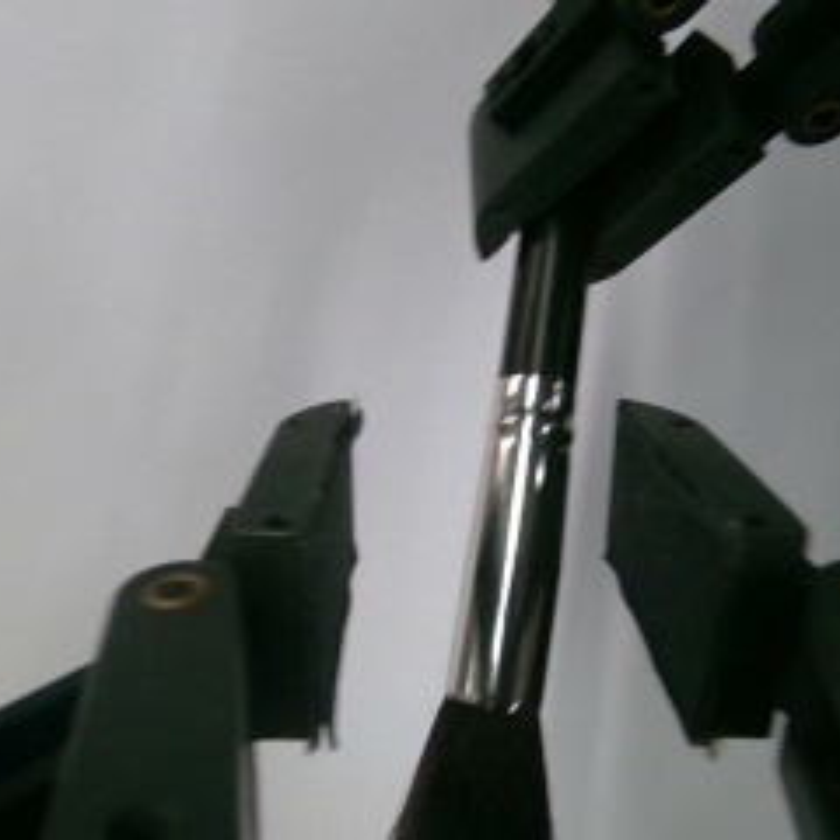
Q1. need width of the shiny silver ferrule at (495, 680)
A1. 11mm.

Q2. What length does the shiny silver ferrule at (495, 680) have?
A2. 44mm.

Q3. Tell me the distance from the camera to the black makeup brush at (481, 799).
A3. 94mm.

